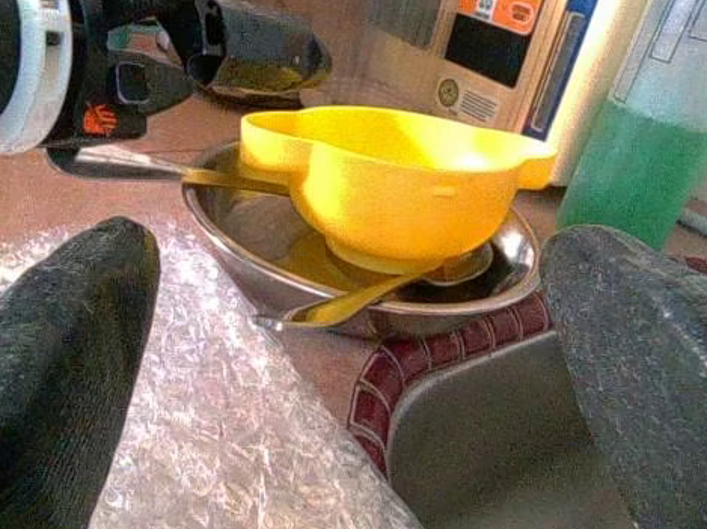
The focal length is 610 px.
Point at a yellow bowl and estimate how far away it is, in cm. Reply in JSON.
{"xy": [406, 190], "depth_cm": 23.9}
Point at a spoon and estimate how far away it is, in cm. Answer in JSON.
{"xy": [94, 163], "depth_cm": 22.1}
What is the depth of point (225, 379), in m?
0.181
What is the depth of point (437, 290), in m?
0.256
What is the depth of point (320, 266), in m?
0.285
